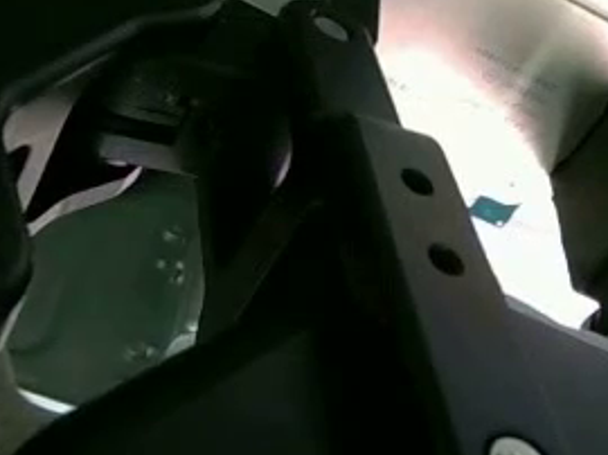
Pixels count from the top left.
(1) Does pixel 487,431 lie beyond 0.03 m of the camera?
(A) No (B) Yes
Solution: (B)
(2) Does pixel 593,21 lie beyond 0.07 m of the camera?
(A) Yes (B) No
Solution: (A)
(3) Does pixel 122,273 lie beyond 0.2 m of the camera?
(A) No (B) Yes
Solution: (B)
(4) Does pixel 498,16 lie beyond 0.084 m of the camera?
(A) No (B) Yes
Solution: (B)
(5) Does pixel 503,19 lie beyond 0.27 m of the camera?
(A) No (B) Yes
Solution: (A)
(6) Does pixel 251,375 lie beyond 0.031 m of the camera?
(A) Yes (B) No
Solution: (A)
